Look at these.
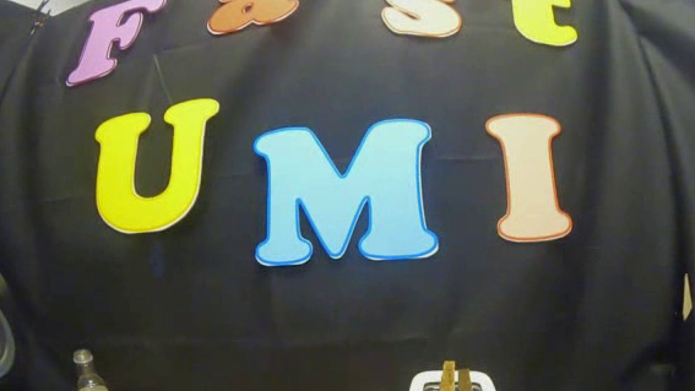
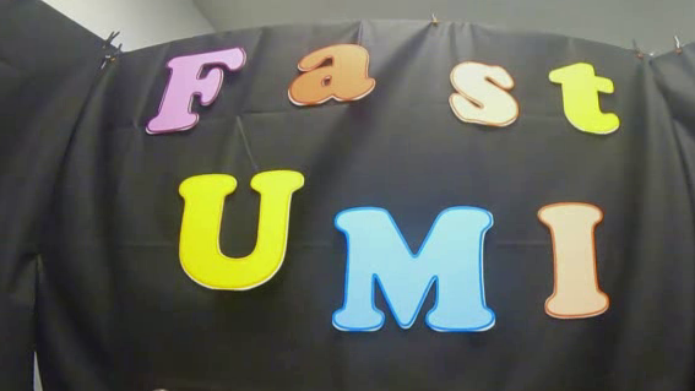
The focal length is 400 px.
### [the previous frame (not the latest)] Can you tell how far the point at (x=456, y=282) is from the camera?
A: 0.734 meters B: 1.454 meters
A: 0.734 meters

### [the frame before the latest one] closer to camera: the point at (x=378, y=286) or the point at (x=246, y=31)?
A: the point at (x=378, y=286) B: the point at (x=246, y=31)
A: the point at (x=378, y=286)

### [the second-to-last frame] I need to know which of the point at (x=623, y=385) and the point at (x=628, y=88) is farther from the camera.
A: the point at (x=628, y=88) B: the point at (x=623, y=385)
A: the point at (x=628, y=88)

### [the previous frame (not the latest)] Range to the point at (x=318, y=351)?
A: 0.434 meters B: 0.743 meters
B: 0.743 meters

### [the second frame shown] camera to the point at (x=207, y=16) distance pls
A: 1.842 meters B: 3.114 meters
B: 3.114 meters

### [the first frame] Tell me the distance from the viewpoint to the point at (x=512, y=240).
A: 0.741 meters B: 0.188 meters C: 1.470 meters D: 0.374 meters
A: 0.741 meters

